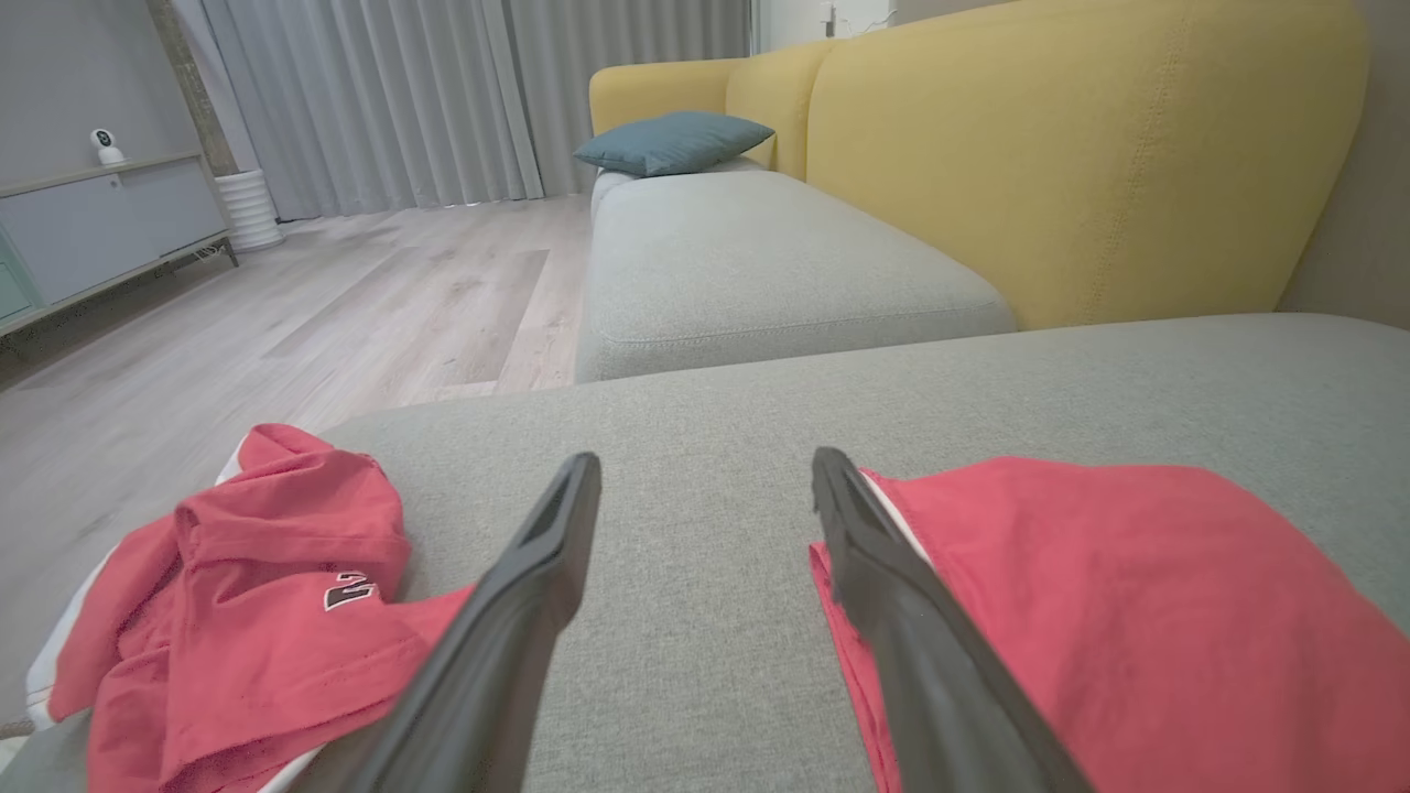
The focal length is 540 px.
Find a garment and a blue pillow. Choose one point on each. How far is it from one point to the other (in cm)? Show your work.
Garment: at (232, 648), depth ≈ 20.0 cm
Blue pillow: at (668, 144), depth ≈ 158.2 cm
Gap across the image ≈ 91.0 cm
Depth gap = 158.2 - 20.0 = 138.2 cm
Distance = √(gap across the image² + depth gap²) = √(91.0² + 138.2²) = 165.5 cm
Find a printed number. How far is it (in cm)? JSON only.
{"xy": [359, 587], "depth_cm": 21.9}
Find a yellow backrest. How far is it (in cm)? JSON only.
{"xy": [1098, 141], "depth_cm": 57.9}
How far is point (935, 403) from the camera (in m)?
0.38
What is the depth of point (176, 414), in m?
1.24
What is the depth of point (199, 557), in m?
0.21
